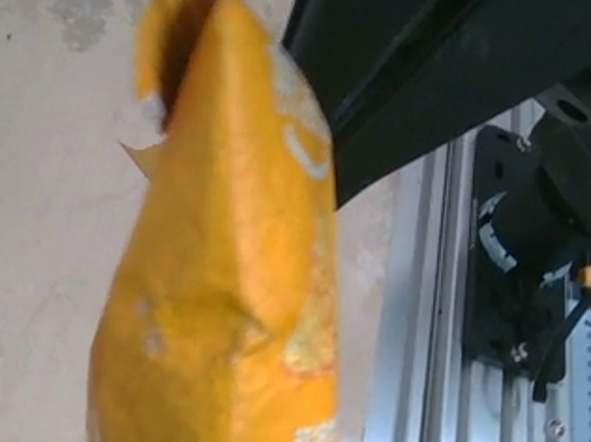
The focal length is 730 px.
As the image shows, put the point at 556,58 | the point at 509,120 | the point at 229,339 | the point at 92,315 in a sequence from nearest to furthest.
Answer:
the point at 229,339, the point at 556,58, the point at 92,315, the point at 509,120

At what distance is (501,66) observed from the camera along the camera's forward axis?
4.36 inches

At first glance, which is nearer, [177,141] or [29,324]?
[177,141]

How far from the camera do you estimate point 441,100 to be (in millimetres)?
115

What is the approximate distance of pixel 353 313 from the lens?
1.487ft

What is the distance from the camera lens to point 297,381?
72 millimetres

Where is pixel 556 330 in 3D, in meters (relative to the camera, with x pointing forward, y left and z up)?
(0.484, -0.167, -0.072)

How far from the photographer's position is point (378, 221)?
0.50 m

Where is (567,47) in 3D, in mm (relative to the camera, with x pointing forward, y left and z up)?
(108, -38, 24)

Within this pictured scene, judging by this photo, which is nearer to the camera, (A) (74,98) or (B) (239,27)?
(B) (239,27)

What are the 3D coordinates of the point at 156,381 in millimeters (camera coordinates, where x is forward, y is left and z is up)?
(71, 14, -16)

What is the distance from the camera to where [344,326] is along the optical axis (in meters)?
0.45

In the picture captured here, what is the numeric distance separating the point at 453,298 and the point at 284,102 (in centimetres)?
43.2

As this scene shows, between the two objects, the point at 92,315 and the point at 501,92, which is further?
the point at 92,315

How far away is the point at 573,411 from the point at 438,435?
104mm

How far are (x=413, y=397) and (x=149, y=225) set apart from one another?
15.27 inches

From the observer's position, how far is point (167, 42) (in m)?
0.07

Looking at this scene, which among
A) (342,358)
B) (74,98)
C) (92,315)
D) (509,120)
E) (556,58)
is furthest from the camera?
(509,120)

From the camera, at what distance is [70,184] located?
0.43 metres

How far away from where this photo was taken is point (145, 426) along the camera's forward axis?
0.07 m

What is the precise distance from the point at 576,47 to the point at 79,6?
45.6 cm

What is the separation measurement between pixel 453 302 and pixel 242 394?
434mm
